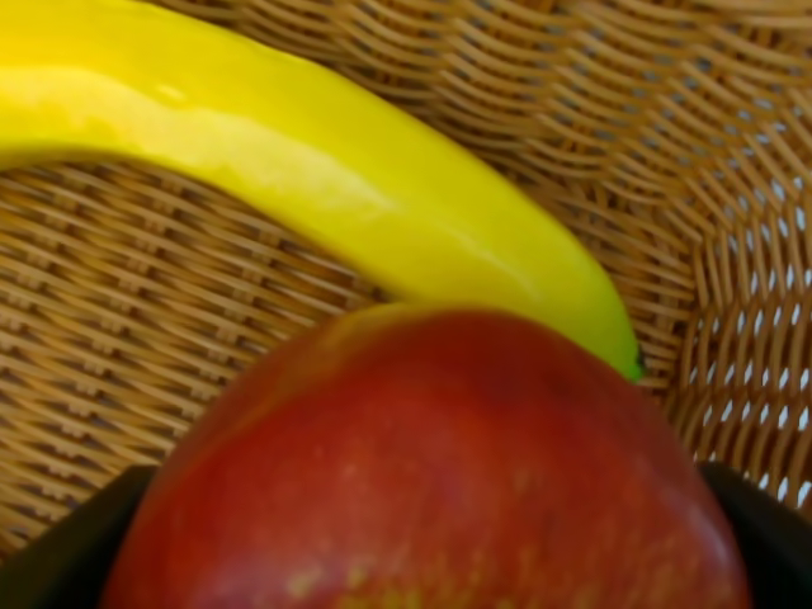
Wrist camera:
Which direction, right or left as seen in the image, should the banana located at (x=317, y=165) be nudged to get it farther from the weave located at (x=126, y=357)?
right
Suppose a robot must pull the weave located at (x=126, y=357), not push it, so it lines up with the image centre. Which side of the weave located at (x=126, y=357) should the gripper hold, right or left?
right
